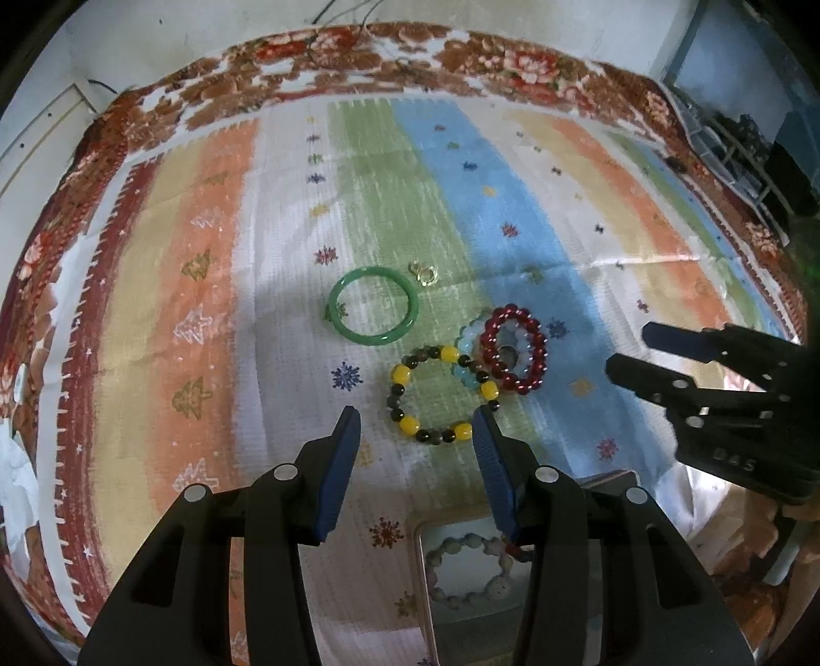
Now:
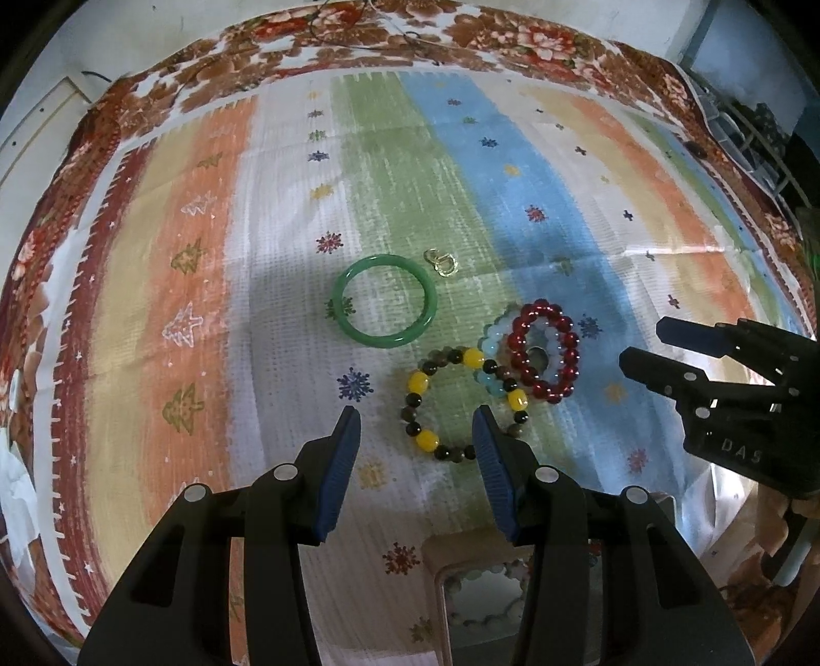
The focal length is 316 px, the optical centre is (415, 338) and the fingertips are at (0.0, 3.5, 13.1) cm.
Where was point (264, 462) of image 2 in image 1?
[266, 445]
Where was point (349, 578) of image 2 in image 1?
[340, 550]
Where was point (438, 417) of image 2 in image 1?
[419, 405]
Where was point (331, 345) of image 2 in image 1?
[327, 342]
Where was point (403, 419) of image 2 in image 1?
[389, 406]
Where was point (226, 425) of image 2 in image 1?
[232, 412]
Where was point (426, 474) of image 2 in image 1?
[408, 455]
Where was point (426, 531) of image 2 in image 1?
[408, 506]
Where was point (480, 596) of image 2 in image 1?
[461, 572]
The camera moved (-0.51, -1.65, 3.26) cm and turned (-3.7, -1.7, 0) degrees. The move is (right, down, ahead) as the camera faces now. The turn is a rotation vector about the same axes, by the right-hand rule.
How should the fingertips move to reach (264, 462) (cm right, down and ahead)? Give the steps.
Same point in image 1: (266, 445)
Lens distortion: too large to triangulate
Estimated depth ≈ 17.2 cm
Right of the camera ≈ -9.5 cm
Down from the camera ≈ 7.9 cm
From the fingertips = (right, down, depth) − fingertips = (-9.5, 7.9, 17.2) − (0.0, 3.5, 13.1) = (-9.5, 4.4, 4.1) cm
Would closing now pinch that exact spot? no
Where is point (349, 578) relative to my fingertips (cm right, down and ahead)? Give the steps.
Same point in image 1: (340, 550)
Lens distortion: too large to triangulate
Estimated depth ≈ 14.9 cm
Right of the camera ≈ -4.0 cm
Down from the camera ≈ 14.7 cm
From the fingertips = (right, down, depth) − fingertips = (-4.0, 14.7, 14.9) − (0.0, 3.5, 13.1) = (-4.0, 11.2, 1.8) cm
Would closing now pinch that exact spot? no
